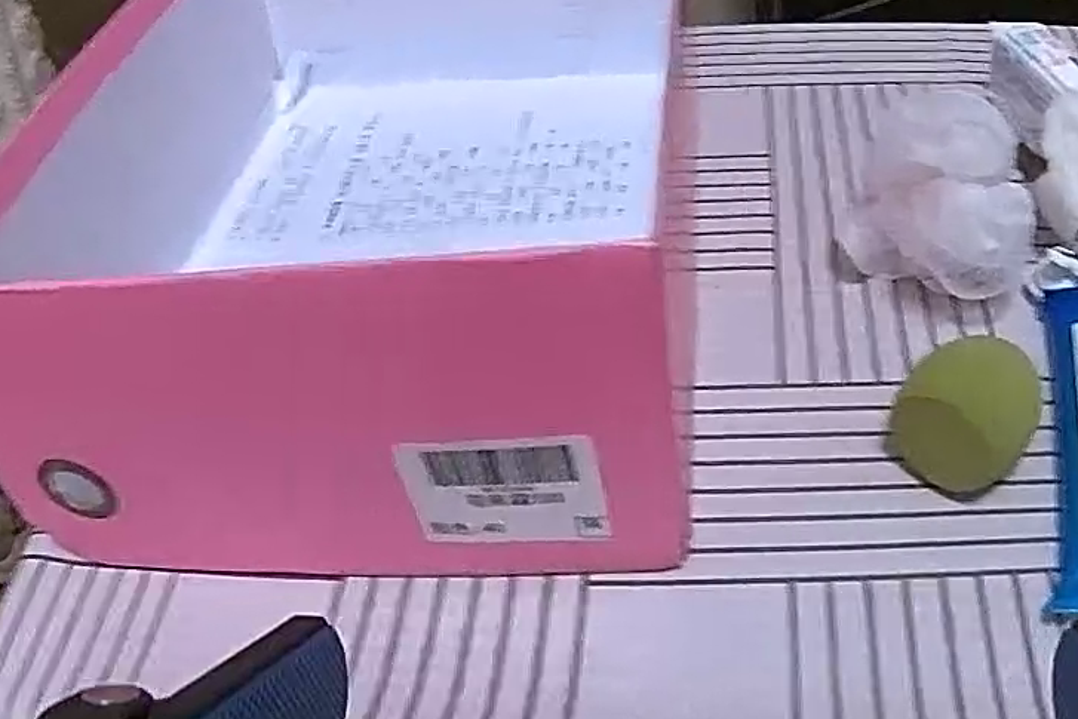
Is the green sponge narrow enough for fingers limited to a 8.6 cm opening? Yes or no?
yes
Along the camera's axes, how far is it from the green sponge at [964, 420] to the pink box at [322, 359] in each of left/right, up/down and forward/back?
left: 16 cm, up: 2 cm, back: 5 cm
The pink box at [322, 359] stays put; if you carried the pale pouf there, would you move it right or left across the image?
left
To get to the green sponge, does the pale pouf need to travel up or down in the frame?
down
